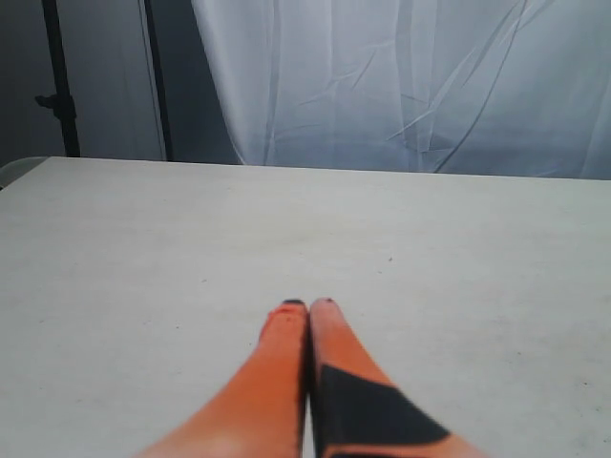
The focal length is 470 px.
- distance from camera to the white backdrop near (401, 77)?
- about 69.5 cm
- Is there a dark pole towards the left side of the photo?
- Yes, at the back left.
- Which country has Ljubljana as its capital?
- Slovenia
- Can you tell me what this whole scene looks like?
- A bare, pale tabletop fills most of the view, with a creased, greyish sheet hanging behind it. A dark pole stands at the back left, and orange and black gripper fingers reach in from the bottom.
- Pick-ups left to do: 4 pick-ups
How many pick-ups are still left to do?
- There are 4 pick-ups left to do.
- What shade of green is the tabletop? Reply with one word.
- Off-white
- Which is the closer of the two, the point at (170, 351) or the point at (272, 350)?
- the point at (272, 350)
